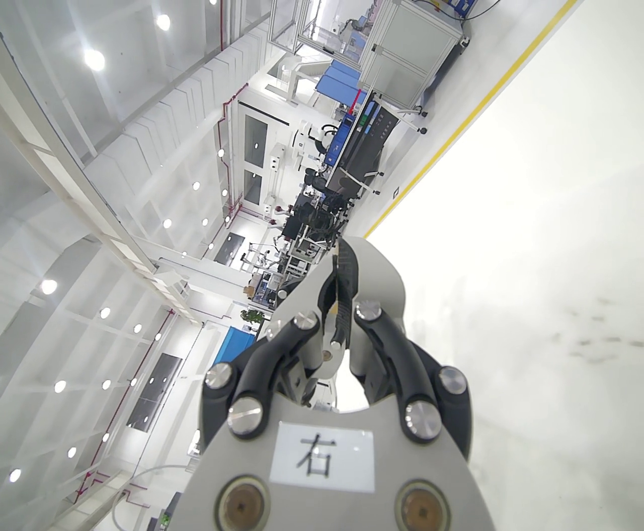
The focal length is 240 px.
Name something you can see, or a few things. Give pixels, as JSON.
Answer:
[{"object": "thin key", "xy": [335, 306]}]

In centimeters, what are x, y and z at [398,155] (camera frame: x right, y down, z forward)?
(98.5, -125.6, 320.6)

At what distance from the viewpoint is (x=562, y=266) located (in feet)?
0.596

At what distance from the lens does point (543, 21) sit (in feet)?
4.203

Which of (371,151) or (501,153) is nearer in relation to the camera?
(501,153)

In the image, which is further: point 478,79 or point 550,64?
point 478,79

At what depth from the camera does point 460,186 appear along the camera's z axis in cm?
35.6

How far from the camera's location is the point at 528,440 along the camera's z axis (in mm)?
159

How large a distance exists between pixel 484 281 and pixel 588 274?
95 mm

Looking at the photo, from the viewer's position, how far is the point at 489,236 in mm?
267

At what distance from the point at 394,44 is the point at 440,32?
458 mm

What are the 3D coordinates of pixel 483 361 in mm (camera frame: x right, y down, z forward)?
(150, 107, 219)

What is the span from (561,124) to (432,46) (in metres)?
3.060

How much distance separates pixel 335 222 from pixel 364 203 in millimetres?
1329

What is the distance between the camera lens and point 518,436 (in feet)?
0.544

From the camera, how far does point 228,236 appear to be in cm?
678.9

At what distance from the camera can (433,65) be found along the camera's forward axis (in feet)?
8.303
